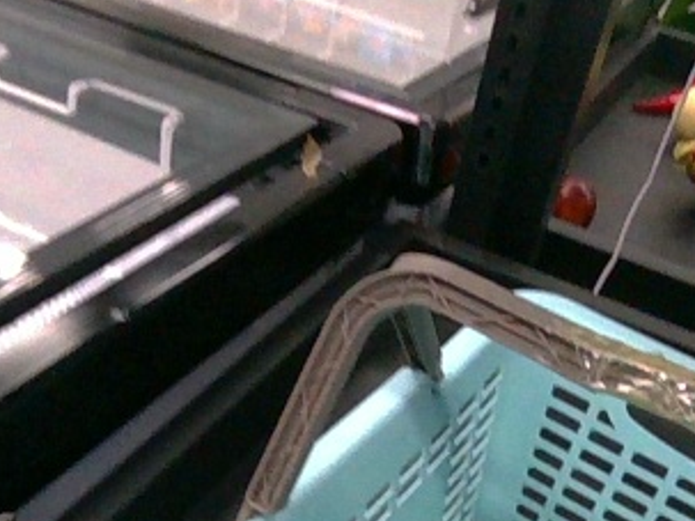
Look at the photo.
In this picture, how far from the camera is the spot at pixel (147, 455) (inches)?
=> 22.3 inches
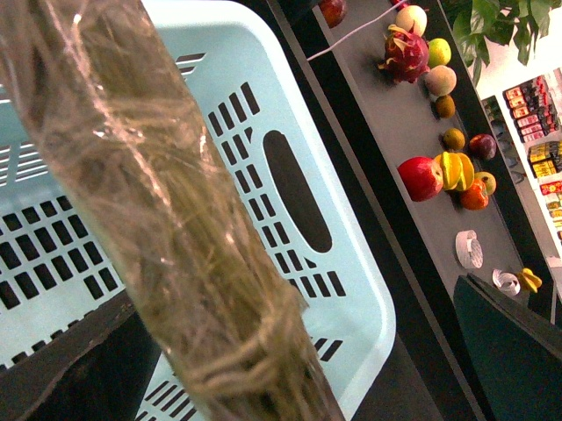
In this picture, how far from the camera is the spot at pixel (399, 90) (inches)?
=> 36.6 inches
